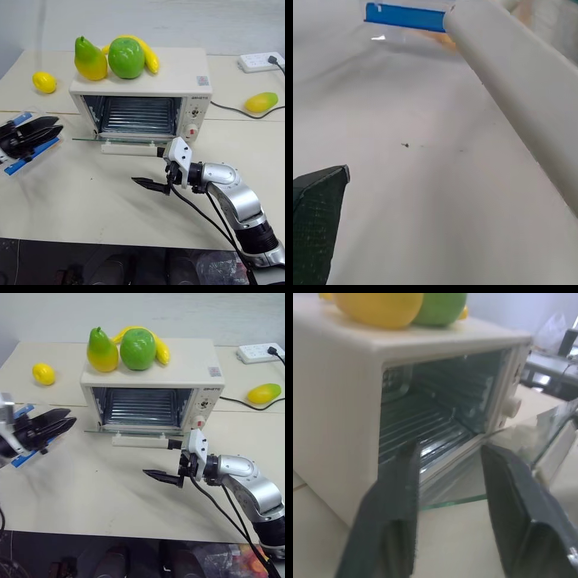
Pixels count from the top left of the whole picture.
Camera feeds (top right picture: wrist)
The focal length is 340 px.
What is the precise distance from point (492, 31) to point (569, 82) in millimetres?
42

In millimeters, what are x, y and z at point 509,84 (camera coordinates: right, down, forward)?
(22, -17, 97)

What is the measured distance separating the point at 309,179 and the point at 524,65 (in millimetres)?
65

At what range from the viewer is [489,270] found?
0.168 metres

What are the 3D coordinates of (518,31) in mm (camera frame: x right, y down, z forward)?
(26, -35, 104)

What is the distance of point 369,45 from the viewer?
0.401m

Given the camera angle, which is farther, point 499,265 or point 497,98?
point 499,265

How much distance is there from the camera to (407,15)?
34.6cm

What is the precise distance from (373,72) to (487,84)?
0.259 metres

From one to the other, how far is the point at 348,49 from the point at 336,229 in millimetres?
338

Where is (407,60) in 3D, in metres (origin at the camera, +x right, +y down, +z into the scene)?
(-0.031, -0.091, 0.374)

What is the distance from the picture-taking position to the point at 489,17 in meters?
0.119

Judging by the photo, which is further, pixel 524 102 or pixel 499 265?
pixel 499 265

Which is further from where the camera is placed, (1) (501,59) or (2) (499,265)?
(2) (499,265)

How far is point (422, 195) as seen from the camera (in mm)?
213

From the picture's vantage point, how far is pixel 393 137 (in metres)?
0.263

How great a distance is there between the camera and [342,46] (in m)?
0.402

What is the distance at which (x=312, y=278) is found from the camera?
0.240 ft

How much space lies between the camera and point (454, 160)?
238 mm

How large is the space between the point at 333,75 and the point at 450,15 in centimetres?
23.6

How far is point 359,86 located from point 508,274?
230 millimetres
